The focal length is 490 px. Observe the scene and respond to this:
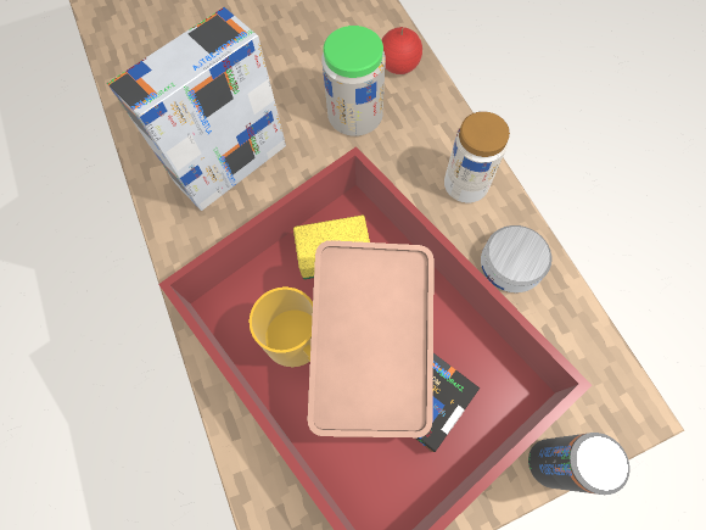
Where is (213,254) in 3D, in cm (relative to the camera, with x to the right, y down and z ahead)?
(-16.7, -1.3, 58.9)

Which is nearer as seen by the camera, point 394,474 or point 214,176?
point 394,474

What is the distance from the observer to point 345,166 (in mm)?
642

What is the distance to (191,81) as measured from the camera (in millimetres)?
526

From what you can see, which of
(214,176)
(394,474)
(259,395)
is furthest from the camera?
(214,176)

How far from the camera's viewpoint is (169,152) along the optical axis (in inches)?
22.65

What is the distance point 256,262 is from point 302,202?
10.4 centimetres

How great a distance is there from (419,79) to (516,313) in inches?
16.68

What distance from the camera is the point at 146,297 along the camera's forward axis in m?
1.399

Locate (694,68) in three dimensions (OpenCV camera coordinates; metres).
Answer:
(1.167, -0.669, 1.661)

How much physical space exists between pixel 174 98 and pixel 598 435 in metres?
0.540

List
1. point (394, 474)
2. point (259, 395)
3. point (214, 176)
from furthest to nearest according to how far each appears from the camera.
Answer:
point (214, 176) > point (259, 395) > point (394, 474)

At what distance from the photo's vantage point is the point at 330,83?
65.2 centimetres

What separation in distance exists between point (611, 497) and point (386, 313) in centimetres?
100.1

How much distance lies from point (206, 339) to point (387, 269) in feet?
0.716

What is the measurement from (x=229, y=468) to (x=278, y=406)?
0.088 metres

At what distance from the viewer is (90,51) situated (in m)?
0.817

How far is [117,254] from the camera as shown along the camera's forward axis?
4.769ft

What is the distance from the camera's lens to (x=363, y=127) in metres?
0.717

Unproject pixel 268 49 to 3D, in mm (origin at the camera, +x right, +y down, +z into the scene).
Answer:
(-139, -354, 809)

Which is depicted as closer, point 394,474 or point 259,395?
point 394,474

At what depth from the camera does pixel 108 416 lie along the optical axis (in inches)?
50.28
